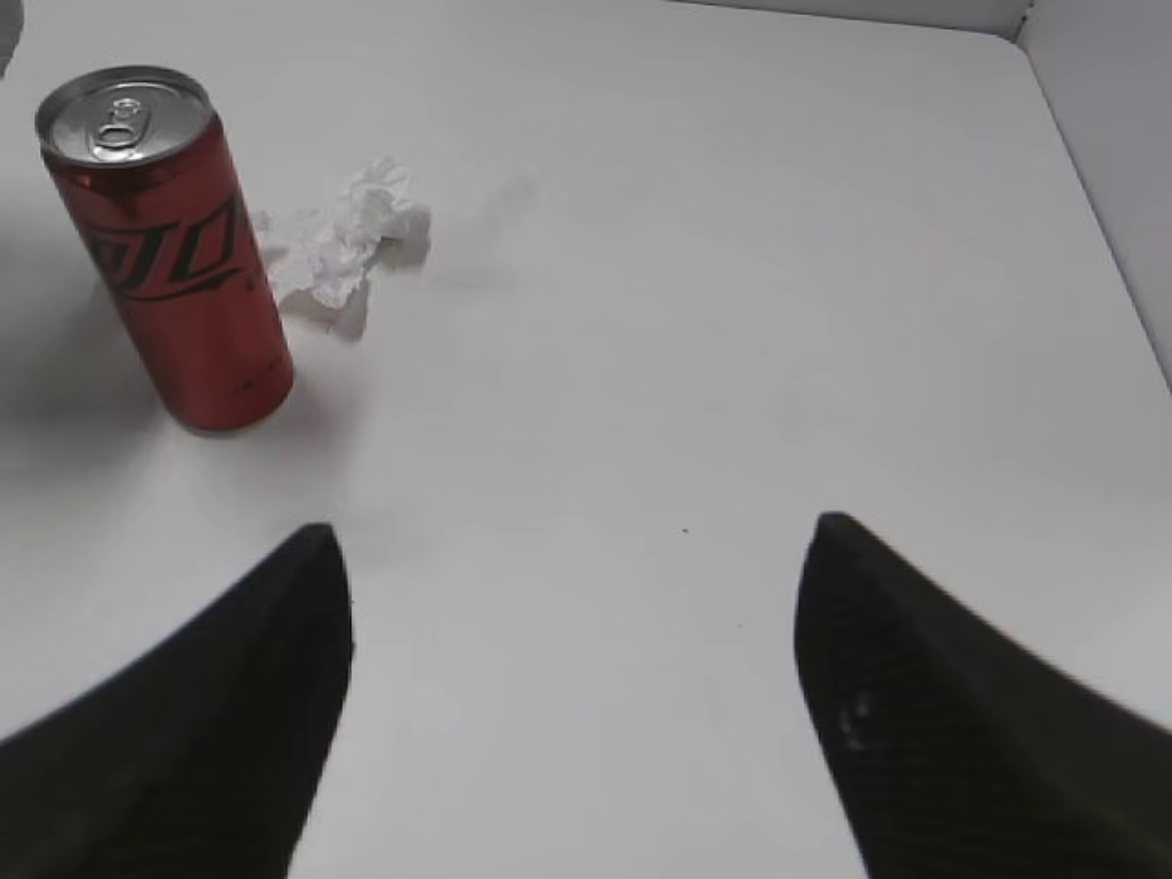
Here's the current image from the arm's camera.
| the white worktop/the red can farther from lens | The white worktop |
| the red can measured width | 54 mm |
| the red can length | 144 mm |
